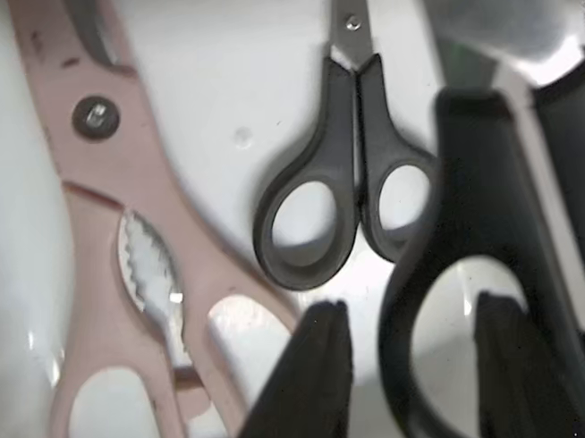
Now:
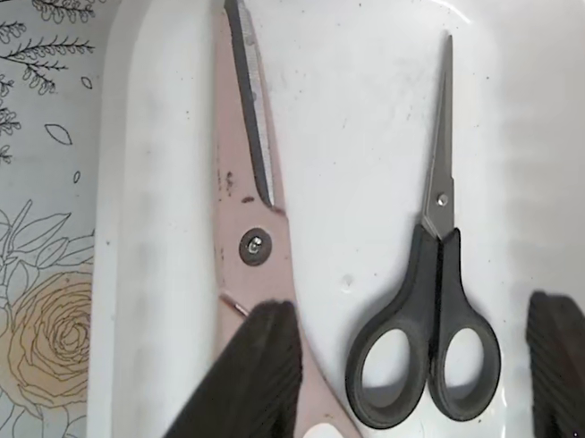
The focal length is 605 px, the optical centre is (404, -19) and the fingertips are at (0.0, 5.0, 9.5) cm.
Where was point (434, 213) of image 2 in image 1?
[344, 40]
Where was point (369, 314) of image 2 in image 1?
[275, 169]
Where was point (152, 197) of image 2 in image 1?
out of view
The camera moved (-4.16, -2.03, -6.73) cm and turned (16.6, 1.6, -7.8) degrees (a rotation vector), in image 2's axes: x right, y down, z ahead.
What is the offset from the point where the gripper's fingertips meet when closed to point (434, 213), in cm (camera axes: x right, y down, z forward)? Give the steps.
Match in image 1: (344, 40)
Lens distortion: small
Corrected for the turn = (344, 40) rotated by (-16.6, -1.6, 7.8) degrees = (301, 217)
Parallax in x = 301 - 434 = -133 px
Pixels from centre = 301 - 404 = -103 px
Depth = (focal length * move right - pixels from centre * move ahead) / parallax = (605 * (-4.16) - (-103) * (-6.73)) / (-133) = (-2516.8 - 693.19) / (-133) = -3209.99 / (-133) = 24.1 cm
Right of the camera: about 1.2 cm
Down from the camera: about 8.7 cm
From the fingertips = (right, down, depth) - fingertips = (1.2, 8.7, 24.1) - (0.0, 5.0, 9.5) = (1.2, 3.7, 14.6) cm
Between the fingers? no
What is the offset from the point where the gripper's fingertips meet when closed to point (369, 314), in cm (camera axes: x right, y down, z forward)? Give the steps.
Match in image 1: (275, 169)
Lens distortion: small
Corrected for the turn = (275, 169) rotated by (-16.6, -1.6, 7.8) degrees = (196, 364)
Parallax in x = 196 - 369 = -173 px
Pixels from centre = 196 - 404 = -208 px
Depth = (focal length * move right - pixels from centre * move ahead) / parallax = (605 * (-4.16) - (-208) * (-6.73)) / (-173) = (-2516.8 - 1399.84) / (-173) = -3916.64 / (-173) = 22.6 cm
Right of the camera: about -1.3 cm
Down from the camera: about 11.6 cm
From the fingertips = (right, down, depth) - fingertips = (-1.3, 11.6, 22.6) - (0.0, 5.0, 9.5) = (-1.3, 6.6, 13.1) cm
Between the fingers? no
